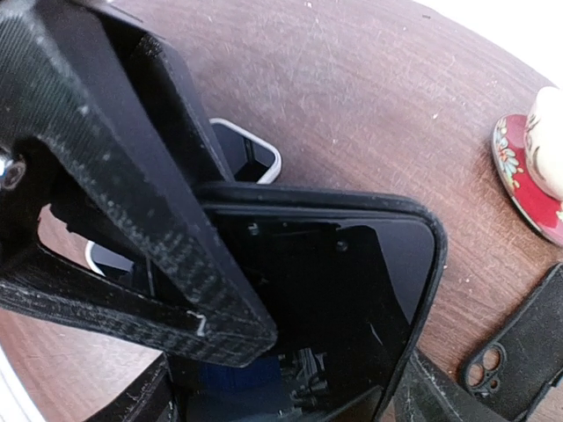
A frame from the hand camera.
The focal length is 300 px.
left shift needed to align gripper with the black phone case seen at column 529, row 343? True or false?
false
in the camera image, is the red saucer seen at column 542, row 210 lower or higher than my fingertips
higher
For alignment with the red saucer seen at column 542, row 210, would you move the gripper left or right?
right
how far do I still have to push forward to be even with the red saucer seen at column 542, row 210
0.123 meters
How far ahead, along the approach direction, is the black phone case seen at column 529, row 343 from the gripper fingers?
0.040 meters
